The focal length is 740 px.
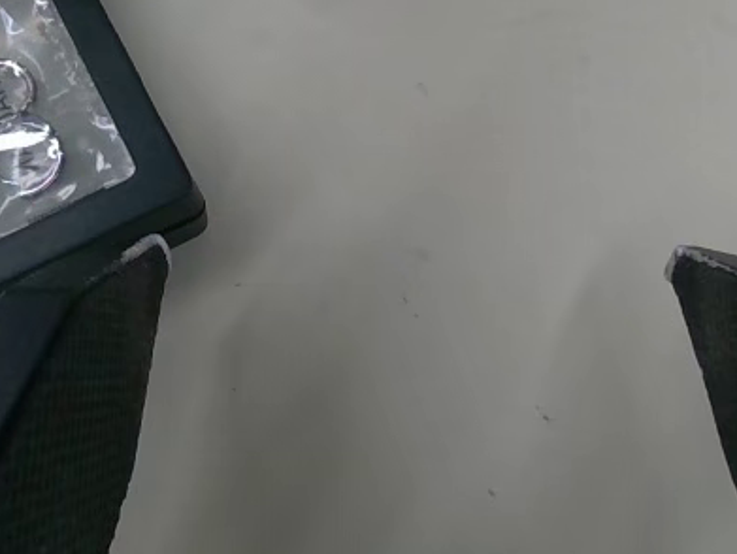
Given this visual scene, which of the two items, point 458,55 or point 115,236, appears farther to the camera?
point 458,55

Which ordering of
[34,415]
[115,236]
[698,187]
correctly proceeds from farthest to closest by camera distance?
[698,187], [115,236], [34,415]

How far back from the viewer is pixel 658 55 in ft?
0.456

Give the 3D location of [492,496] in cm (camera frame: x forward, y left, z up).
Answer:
(11.5, -1.9, -3.3)

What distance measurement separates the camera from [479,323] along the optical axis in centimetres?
12.3

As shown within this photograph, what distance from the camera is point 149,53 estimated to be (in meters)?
0.129

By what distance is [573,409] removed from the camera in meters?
0.119

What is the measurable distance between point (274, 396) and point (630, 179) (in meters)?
0.073

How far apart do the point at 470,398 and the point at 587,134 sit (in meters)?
0.053

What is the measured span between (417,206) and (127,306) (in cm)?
5.5

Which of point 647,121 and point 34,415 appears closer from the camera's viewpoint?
point 34,415

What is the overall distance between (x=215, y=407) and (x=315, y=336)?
1.9cm

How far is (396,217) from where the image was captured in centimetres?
12.6

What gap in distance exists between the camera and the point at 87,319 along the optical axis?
0.248 feet

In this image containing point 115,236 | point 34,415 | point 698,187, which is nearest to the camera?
point 34,415

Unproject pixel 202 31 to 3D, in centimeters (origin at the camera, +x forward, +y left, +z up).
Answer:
(13.1, 3.1, 4.5)

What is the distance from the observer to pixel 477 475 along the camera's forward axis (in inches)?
4.57

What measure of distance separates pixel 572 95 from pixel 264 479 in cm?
8.6

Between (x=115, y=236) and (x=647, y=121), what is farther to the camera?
(x=647, y=121)

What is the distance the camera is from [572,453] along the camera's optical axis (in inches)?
4.61

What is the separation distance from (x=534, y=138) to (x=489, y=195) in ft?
0.047

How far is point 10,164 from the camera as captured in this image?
4.76 inches

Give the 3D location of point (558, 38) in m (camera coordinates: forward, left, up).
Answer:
(0.138, -0.037, 0.046)
